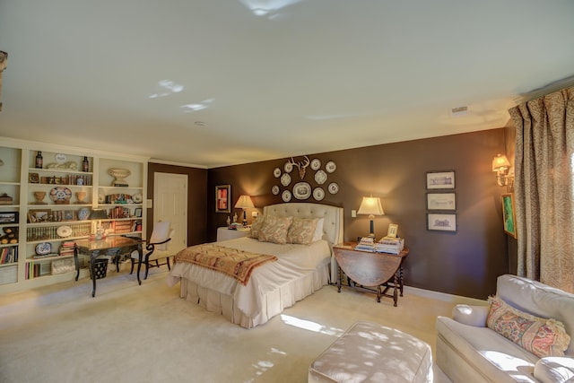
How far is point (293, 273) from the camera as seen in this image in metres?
3.09

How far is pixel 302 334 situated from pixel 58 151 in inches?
183

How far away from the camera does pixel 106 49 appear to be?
1.45m

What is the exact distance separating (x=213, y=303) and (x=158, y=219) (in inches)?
126

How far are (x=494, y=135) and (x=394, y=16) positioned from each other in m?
2.63

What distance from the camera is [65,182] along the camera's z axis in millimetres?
4137

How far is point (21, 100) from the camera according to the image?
7.09 feet

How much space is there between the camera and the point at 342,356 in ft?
4.76

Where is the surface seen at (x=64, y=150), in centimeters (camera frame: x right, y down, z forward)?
(-366, -68, 402)

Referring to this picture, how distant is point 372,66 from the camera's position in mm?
1645

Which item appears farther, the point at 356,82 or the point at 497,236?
the point at 497,236

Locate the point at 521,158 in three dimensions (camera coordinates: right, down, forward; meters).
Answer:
(2.06, -0.29, 2.15)

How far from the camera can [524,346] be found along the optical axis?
1.50 m

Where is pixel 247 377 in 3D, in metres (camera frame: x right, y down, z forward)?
(-0.29, 1.40, 1.84)

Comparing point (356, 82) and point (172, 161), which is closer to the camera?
point (356, 82)

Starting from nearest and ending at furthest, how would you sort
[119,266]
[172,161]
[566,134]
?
[566,134]
[119,266]
[172,161]

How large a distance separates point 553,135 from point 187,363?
11.2 feet

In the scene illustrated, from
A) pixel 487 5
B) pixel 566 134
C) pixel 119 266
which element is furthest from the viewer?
pixel 119 266

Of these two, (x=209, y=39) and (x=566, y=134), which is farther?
(x=566, y=134)

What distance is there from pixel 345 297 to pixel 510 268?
1.91m

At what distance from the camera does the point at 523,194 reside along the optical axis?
2.17 meters

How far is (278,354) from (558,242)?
7.85ft

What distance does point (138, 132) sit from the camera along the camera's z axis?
10.5 ft
